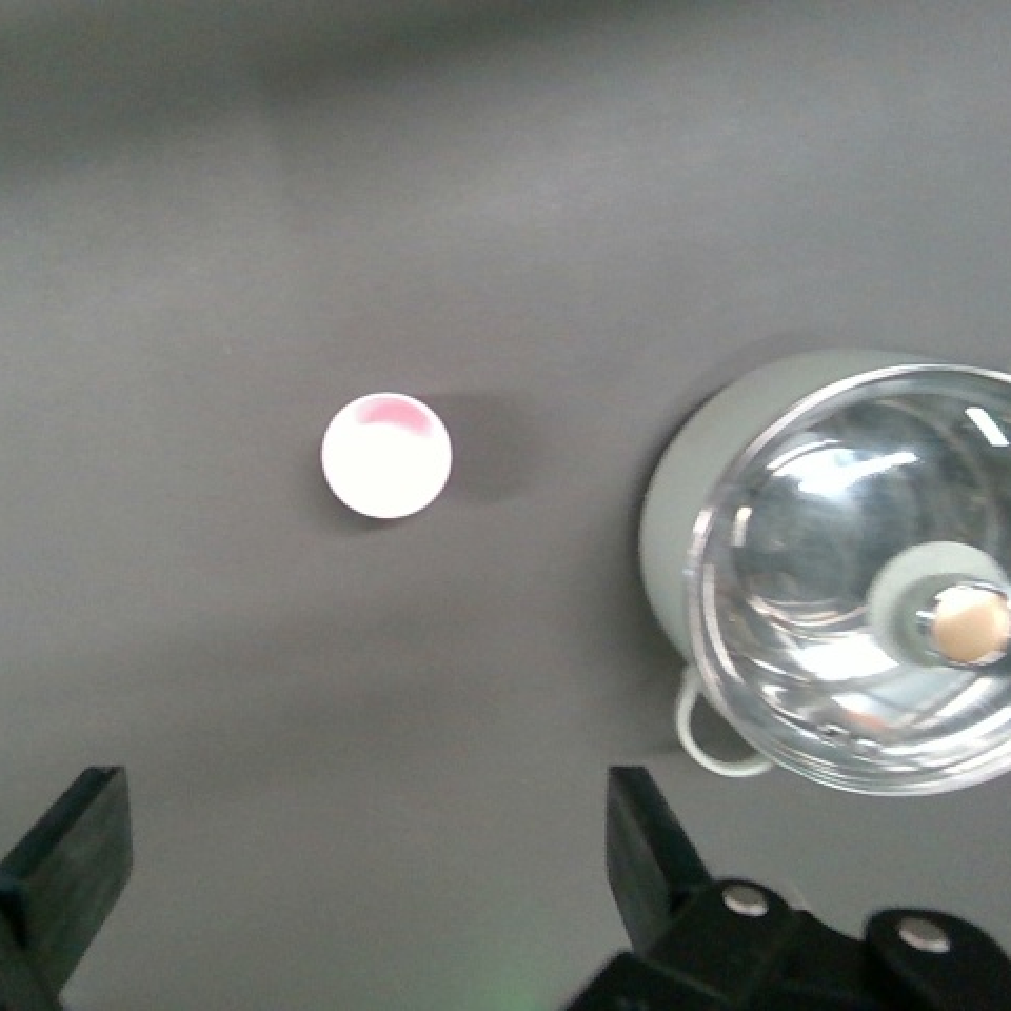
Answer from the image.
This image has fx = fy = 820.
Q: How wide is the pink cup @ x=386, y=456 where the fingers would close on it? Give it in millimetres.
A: 86
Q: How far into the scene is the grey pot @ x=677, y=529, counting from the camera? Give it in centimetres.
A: 48.6
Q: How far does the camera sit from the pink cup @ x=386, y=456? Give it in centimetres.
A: 54.6
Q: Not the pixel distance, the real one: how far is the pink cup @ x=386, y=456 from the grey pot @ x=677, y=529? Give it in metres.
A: 0.191
